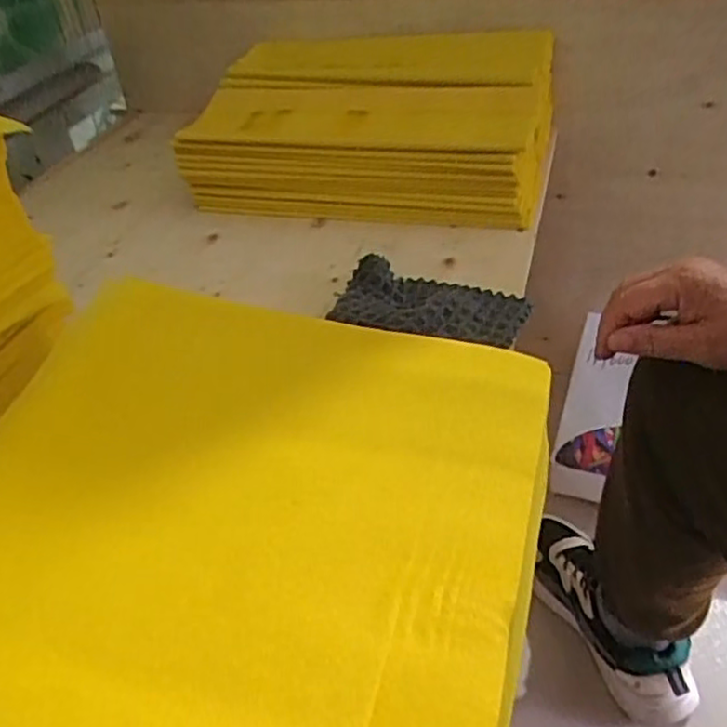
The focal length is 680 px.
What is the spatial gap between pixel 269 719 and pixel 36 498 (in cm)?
19.2

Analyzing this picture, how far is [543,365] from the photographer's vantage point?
41.5 centimetres

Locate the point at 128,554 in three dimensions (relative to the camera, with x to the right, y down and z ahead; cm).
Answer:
(-11.7, 9.5, 33.9)

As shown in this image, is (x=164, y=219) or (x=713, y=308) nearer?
(x=713, y=308)

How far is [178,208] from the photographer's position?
807mm

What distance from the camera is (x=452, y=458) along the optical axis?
36.9cm

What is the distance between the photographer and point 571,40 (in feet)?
2.80

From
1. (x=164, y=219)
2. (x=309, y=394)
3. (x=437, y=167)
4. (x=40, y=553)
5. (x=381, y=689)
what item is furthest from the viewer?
(x=164, y=219)

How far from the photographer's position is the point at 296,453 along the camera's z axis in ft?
1.23

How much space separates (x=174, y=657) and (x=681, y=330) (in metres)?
0.34

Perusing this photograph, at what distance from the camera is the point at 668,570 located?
57.5 centimetres

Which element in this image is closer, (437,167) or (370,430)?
(370,430)

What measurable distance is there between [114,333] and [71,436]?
0.296ft

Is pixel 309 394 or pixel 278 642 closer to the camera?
pixel 278 642

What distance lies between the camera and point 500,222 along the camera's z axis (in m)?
0.69

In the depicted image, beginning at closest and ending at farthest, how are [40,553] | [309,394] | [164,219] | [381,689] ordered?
[381,689]
[40,553]
[309,394]
[164,219]

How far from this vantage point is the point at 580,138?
904 millimetres

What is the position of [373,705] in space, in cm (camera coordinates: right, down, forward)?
(0.4, 13.6, 27.0)

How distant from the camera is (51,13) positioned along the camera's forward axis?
0.93m

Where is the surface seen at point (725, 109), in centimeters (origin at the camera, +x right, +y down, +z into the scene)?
(45.1, -31.7, 84.7)

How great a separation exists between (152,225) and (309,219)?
0.19m

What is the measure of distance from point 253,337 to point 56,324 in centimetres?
19.5

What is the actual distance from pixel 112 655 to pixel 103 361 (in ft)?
0.71
